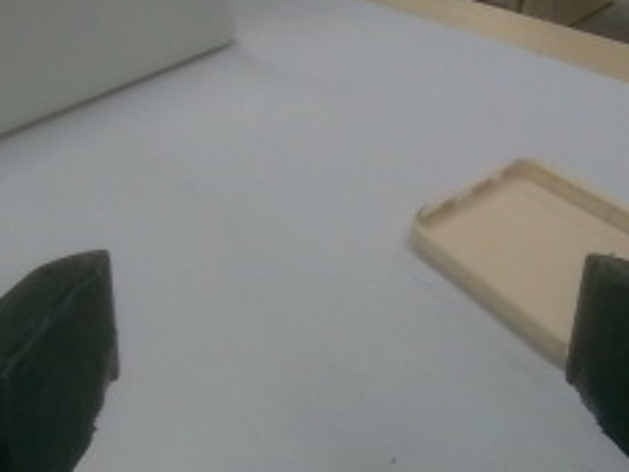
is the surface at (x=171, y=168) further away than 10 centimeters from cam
Yes.
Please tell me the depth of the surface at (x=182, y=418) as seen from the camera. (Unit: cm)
21.1
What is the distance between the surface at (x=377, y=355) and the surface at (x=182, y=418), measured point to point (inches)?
3.0
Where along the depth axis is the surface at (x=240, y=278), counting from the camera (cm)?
26.2
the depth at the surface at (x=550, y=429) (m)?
0.202
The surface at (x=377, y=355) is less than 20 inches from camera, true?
Yes.
